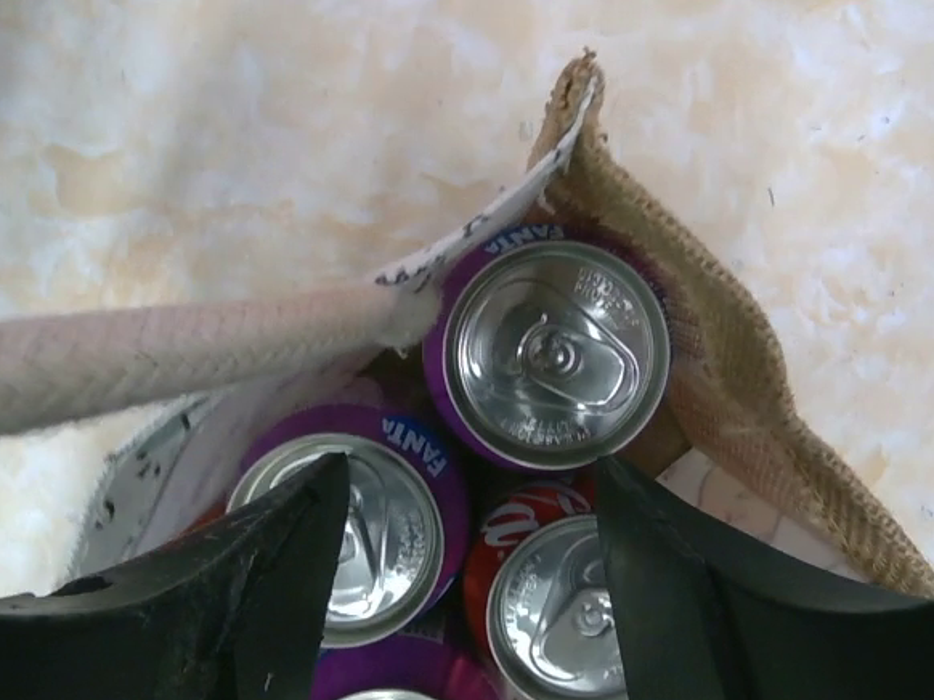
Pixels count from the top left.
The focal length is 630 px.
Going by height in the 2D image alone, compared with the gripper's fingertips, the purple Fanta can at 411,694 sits lower.
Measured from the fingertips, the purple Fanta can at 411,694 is 6.1 cm away.
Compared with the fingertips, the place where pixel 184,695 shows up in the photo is lower.
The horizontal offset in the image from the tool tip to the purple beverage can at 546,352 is 1.8 cm to the right.
